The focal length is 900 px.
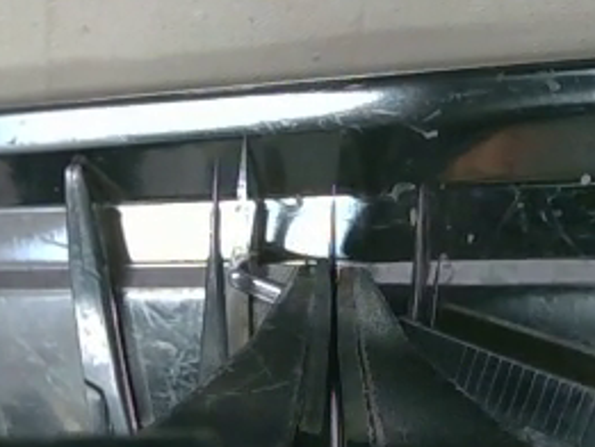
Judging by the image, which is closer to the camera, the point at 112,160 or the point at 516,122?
the point at 516,122

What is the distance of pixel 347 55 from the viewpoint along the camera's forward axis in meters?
0.144

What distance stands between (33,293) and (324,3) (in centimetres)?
8.5

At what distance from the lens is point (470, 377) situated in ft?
0.510

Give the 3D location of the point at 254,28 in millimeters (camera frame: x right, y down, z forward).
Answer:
(-7, -32, 148)

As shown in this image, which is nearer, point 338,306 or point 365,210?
point 338,306

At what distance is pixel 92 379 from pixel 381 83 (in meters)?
0.085

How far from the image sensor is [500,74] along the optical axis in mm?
135

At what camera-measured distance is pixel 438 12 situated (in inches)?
5.40

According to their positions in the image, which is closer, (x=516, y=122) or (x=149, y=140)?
(x=516, y=122)

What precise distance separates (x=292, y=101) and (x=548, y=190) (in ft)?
0.144

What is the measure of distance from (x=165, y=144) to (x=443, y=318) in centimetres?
5.7

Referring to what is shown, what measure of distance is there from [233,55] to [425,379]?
75 millimetres

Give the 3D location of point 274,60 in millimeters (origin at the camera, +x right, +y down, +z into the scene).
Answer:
(-4, -27, 149)

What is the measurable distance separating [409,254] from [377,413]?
2.76 inches

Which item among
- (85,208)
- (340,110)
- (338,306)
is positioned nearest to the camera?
(338,306)

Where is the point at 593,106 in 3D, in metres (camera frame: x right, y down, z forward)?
(0.045, -0.018, 0.132)

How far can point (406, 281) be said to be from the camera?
0.155 metres

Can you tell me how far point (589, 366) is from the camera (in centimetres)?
14.9

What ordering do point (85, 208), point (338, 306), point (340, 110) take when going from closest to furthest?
point (338, 306), point (340, 110), point (85, 208)

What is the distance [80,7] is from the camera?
0.515 ft

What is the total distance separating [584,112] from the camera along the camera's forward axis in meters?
0.133

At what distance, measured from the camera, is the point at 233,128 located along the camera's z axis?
0.152 meters
